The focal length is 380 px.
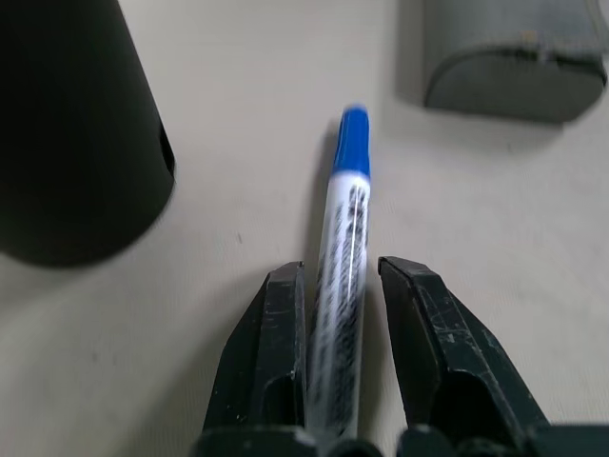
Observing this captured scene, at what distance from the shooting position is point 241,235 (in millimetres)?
124

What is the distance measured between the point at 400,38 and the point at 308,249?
0.124 m

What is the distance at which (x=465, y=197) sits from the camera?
0.135 metres

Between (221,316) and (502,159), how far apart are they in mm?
121

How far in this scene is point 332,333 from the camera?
0.093 meters

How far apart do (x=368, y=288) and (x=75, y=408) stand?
0.278 feet

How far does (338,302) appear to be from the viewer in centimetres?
9.6

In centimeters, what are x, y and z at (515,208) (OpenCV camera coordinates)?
(7.6, -0.8, 13.4)

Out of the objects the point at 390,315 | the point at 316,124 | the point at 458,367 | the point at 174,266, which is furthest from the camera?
the point at 316,124

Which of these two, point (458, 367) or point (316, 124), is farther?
point (316, 124)

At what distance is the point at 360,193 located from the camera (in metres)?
0.117

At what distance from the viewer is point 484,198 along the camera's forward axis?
0.136 meters

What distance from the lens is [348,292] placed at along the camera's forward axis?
0.319 feet

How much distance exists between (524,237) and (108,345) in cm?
13.6

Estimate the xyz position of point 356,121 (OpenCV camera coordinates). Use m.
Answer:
(0.019, -0.039, 0.135)

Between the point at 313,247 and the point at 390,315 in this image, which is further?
the point at 313,247

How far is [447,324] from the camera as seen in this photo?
0.069 m

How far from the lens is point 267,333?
69 mm

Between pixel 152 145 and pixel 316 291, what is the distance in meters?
0.064

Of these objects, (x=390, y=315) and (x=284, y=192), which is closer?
(x=390, y=315)

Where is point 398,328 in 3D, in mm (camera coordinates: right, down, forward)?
(21, 22, 84)

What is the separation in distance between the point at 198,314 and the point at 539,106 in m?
0.153

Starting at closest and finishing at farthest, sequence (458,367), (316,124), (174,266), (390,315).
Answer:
(458,367) < (390,315) < (174,266) < (316,124)
